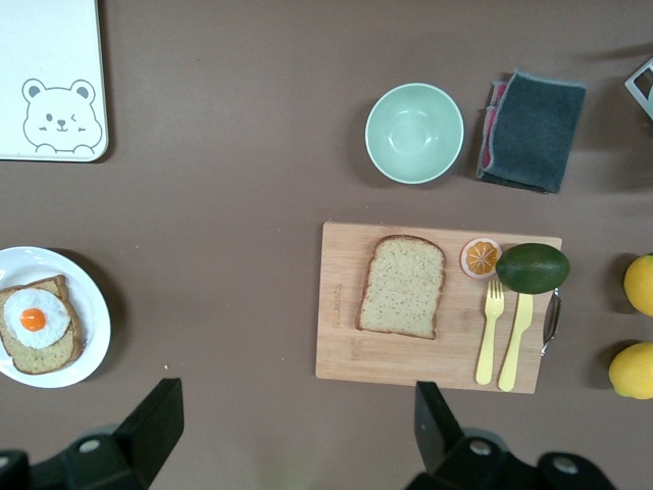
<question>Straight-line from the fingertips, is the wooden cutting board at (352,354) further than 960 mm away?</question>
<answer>No.</answer>
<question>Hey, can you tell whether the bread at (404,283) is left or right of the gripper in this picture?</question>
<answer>Right.</answer>
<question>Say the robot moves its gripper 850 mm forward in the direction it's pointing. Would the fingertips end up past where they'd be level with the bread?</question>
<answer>Yes.</answer>
